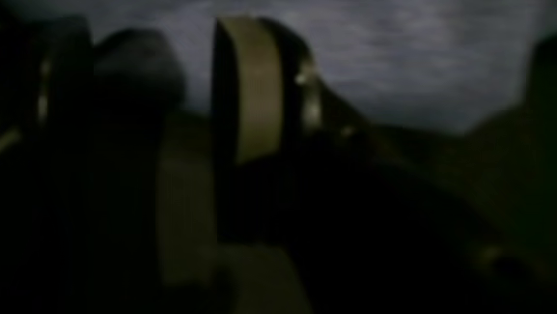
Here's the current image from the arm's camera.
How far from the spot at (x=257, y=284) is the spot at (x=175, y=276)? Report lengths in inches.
Approx. 0.9 inches.
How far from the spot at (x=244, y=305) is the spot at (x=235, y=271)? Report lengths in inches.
Approx. 0.3 inches.
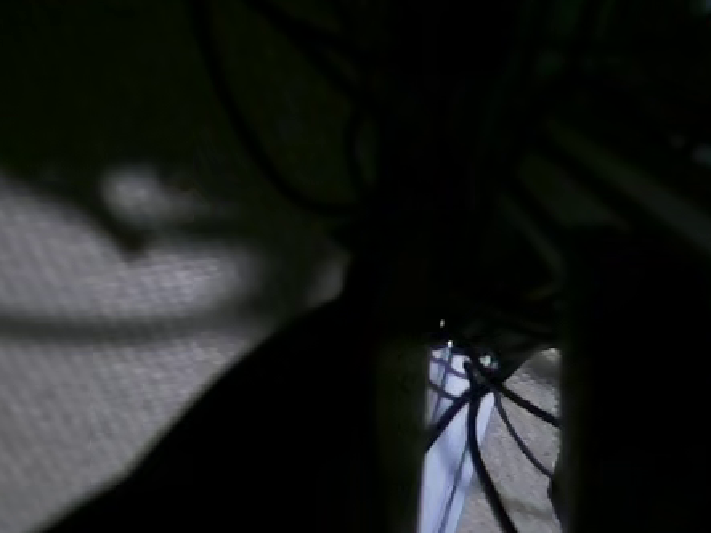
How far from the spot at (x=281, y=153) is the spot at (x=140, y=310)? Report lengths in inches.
Approx. 4.8 inches.
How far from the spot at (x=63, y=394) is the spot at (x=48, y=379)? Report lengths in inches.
Approx. 0.4 inches.
